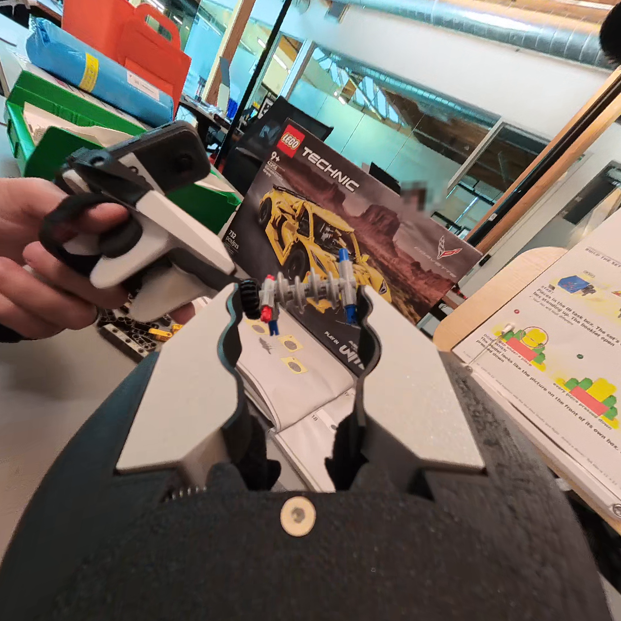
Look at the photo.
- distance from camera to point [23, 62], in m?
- 0.774 m
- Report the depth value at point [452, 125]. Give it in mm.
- 3998 mm
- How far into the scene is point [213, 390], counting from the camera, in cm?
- 7.7 cm
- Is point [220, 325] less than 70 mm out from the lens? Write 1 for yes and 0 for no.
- 0
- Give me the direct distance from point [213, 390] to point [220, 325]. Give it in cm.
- 3.1 cm
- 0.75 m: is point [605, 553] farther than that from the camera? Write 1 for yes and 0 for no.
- 1
